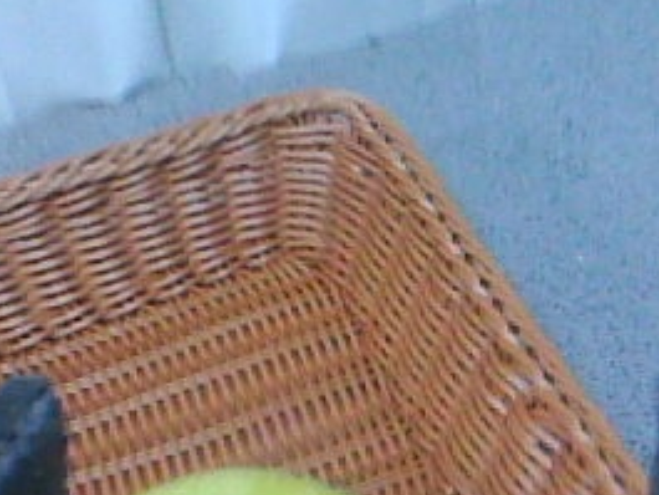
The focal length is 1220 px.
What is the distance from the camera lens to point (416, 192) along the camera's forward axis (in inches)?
17.07

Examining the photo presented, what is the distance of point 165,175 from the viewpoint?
47.0 centimetres

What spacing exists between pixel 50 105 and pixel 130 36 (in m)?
0.052

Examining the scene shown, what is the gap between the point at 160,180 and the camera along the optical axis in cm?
47.0

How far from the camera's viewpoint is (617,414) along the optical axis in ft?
1.459

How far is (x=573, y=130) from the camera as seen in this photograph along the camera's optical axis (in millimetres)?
564

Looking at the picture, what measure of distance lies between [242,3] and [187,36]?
33 millimetres

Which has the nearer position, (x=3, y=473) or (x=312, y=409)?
(x=3, y=473)

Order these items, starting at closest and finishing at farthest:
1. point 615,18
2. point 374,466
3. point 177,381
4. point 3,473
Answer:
1. point 3,473
2. point 374,466
3. point 177,381
4. point 615,18

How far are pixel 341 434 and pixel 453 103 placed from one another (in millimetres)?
213

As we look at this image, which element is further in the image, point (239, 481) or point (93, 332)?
point (93, 332)

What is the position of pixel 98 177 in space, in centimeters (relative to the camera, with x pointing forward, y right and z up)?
(45.9, -8.7, 2.6)

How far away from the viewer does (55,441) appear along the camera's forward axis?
110 mm

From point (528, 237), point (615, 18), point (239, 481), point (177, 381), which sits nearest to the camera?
point (239, 481)

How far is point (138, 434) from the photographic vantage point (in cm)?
43.9

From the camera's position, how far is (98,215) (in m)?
0.468

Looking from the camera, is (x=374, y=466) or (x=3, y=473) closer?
(x=3, y=473)

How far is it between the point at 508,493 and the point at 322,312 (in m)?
0.118

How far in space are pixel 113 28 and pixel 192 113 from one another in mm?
56

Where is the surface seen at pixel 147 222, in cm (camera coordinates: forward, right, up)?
(47.5, -7.0, 1.0)

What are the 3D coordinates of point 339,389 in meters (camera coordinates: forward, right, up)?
(0.444, 0.004, -0.051)

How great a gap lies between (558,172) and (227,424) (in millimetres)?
198

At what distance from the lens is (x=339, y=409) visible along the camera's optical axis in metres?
0.439
